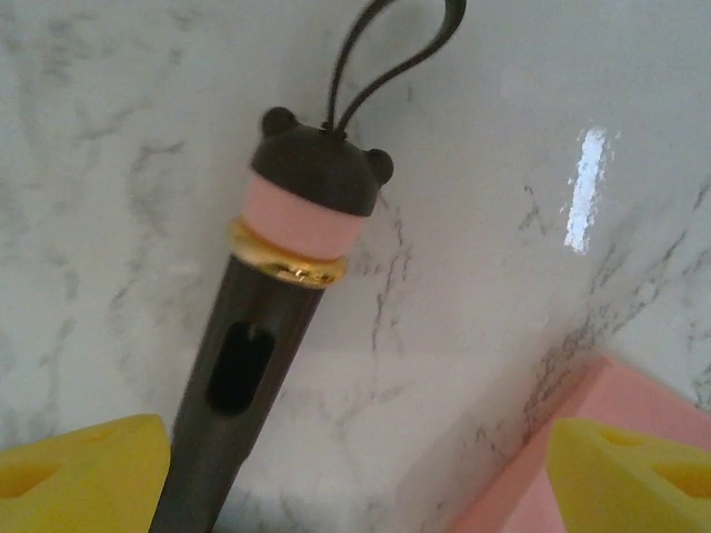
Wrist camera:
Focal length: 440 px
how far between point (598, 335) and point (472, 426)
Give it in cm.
about 4.8 cm
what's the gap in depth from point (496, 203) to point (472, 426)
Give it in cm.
about 2.3 cm
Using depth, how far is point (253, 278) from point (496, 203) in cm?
about 6.7 cm
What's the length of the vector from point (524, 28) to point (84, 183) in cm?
about 11.8 cm
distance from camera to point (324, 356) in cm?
about 13.1 cm
